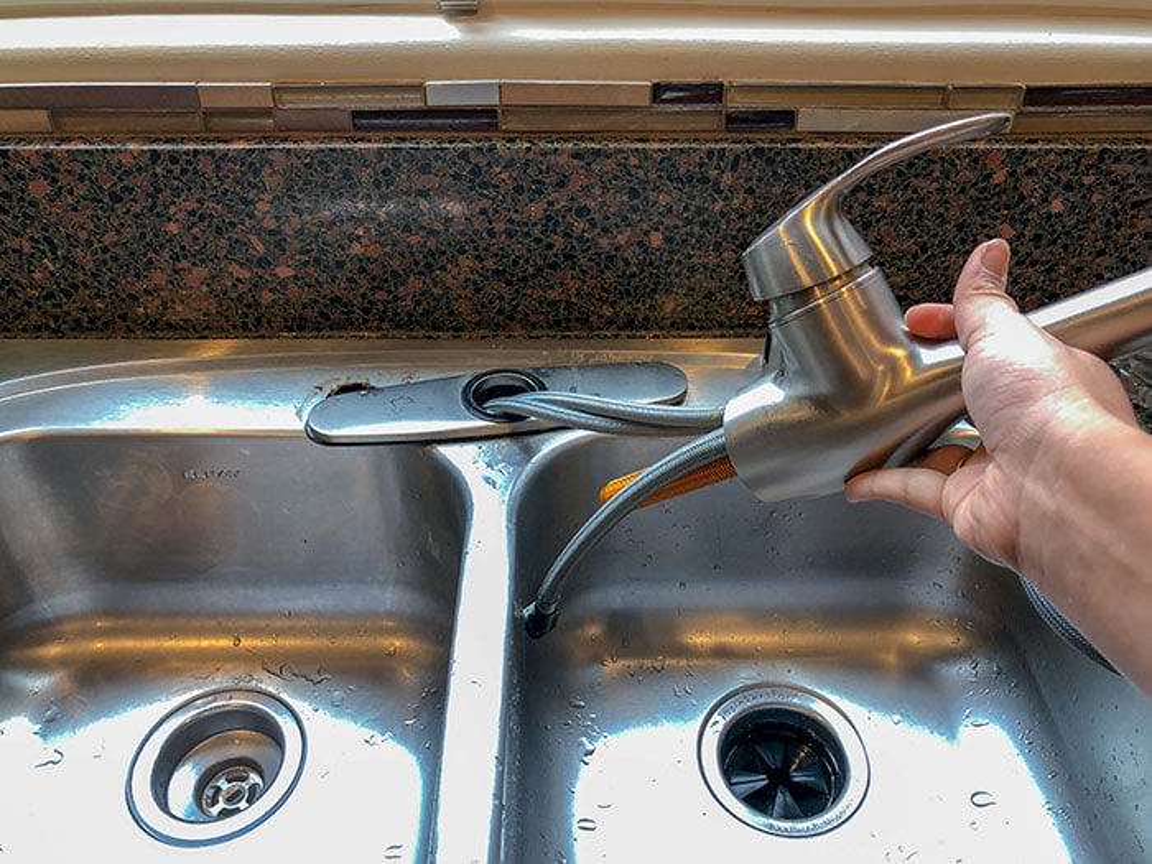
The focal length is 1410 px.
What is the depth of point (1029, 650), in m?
0.849
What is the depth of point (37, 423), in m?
0.839
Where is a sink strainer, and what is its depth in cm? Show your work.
Location: (216, 767)
Endpoints: (135, 818), (295, 716)
Size in the image = √((295 - 135)² + (818 - 716)²) = 190 px
Physical size ≈ 11.3 cm
Depth = focal length · physical size / size in the image = 1410 · 11.3 / 190 = 83.9 cm
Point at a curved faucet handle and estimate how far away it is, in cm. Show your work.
Location: (826, 226)
Endpoints: (751, 288), (1008, 114)
Size in the image = √((1008 - 751)² + (288 - 114)²) = 310 px
Physical size ≈ 13.5 cm
Depth = focal length · physical size / size in the image = 1410 · 13.5 / 310 = 61.4 cm
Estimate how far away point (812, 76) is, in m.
0.795
